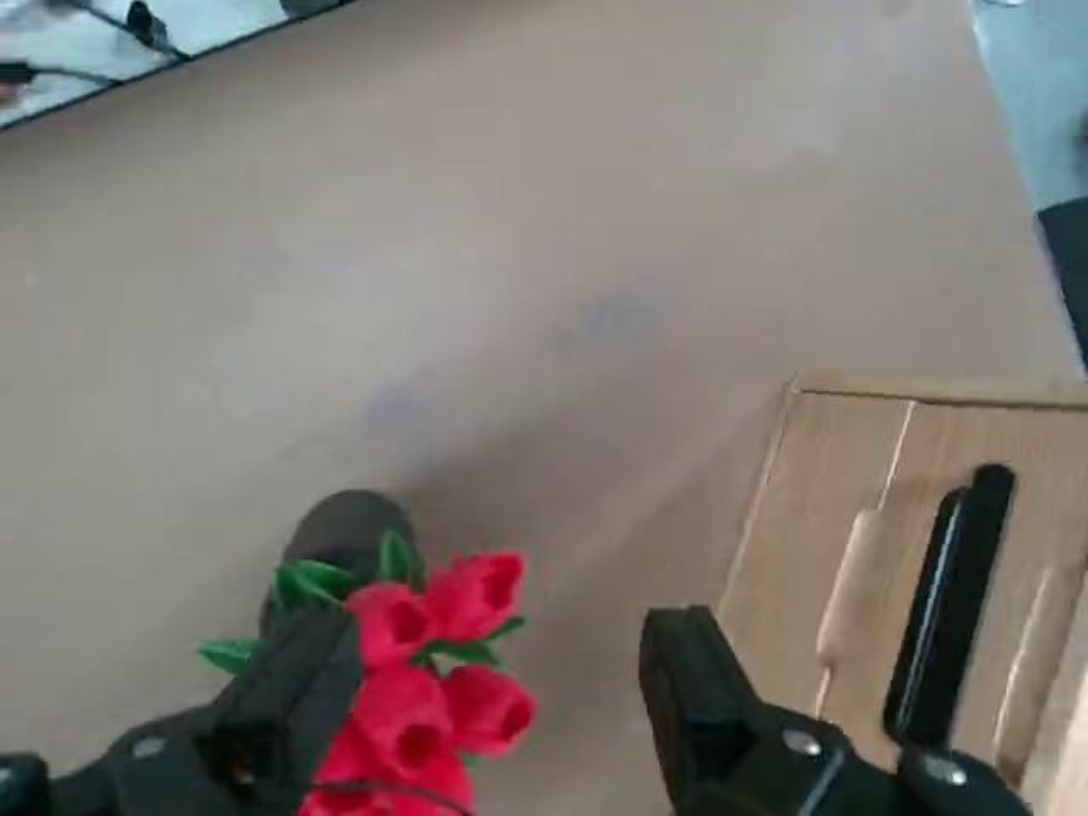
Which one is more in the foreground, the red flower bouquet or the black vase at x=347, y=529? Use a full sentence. Looking at the red flower bouquet and the black vase at x=347, y=529, what sits nearer the lens is the red flower bouquet.
